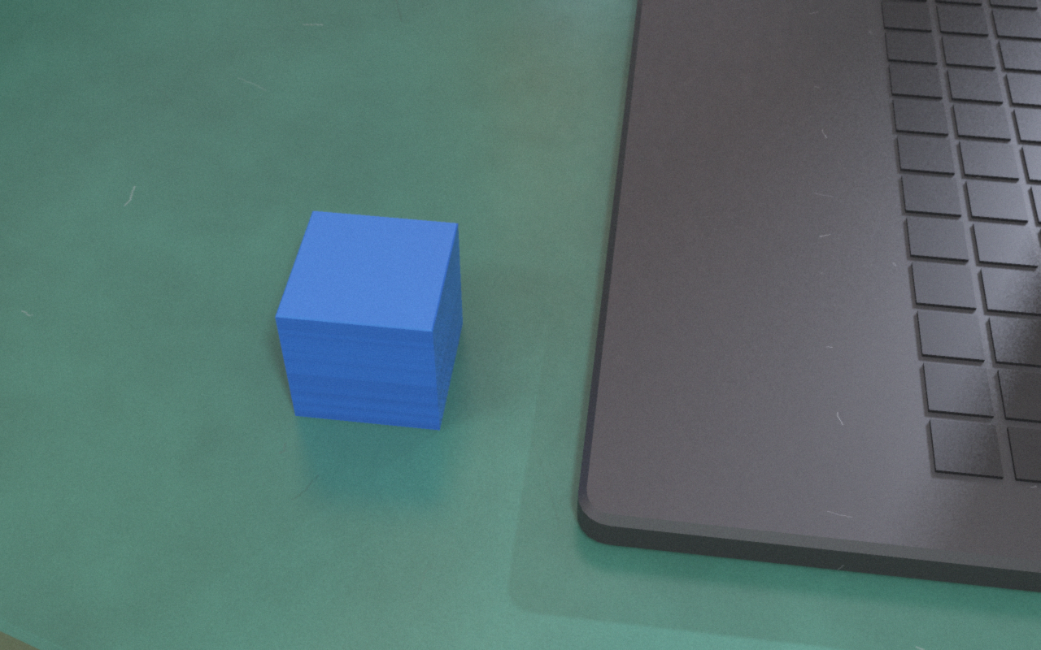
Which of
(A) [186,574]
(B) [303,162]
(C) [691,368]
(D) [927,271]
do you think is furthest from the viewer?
(B) [303,162]

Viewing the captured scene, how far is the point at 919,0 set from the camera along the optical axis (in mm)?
448

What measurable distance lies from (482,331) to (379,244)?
0.05 metres

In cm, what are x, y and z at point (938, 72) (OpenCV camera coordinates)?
(13.8, -8.3, 41.8)

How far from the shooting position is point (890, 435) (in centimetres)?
31.6

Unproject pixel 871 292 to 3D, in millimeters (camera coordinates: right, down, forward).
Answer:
(97, -9, 350)

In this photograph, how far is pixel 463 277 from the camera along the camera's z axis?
1.216 feet

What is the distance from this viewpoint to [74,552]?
1.005 feet

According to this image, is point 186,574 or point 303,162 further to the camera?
point 303,162

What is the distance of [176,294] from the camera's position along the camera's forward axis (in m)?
0.37

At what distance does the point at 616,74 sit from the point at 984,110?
121 millimetres

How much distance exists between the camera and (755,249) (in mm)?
362

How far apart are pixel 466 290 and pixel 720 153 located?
9.1cm

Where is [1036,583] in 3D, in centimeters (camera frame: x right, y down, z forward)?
(12.0, 6.0, 29.4)

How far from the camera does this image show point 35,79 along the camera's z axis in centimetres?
43.6

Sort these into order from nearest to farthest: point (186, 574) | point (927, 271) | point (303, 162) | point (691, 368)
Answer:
point (186, 574)
point (691, 368)
point (927, 271)
point (303, 162)

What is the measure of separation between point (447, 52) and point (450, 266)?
0.15 meters

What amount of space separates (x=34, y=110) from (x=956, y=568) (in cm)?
32.1

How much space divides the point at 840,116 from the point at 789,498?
0.499ft

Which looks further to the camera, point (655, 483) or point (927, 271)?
point (927, 271)

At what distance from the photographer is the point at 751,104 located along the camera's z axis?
0.41 metres

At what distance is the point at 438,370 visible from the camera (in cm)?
32.0
